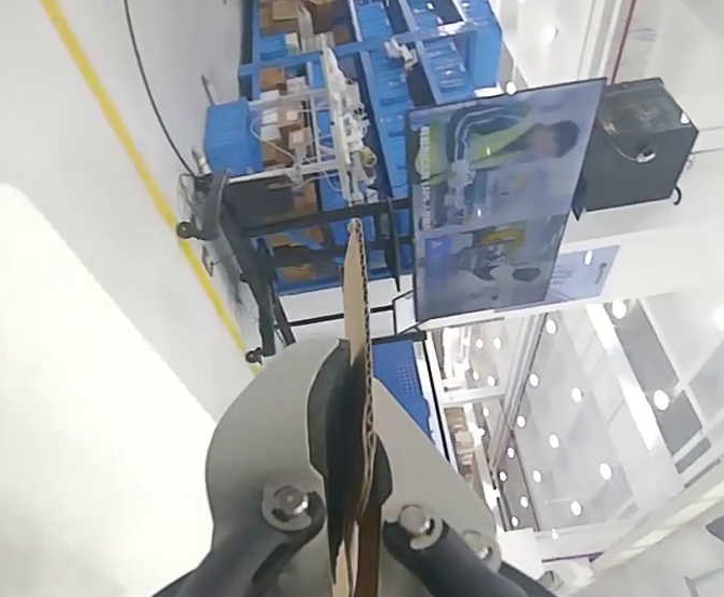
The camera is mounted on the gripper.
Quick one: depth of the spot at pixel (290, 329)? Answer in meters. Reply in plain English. Around 3.95 meters.
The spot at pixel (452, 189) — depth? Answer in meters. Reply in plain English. Looks like 2.50 meters.
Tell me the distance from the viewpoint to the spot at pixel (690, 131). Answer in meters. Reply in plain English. 3.34 meters.
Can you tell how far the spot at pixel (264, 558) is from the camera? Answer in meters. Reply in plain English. The depth is 0.08 meters.
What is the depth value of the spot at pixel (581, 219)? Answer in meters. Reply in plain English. Maybe 3.70 meters.
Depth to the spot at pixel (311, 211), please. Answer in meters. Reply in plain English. It's roughly 3.04 meters from the lens.
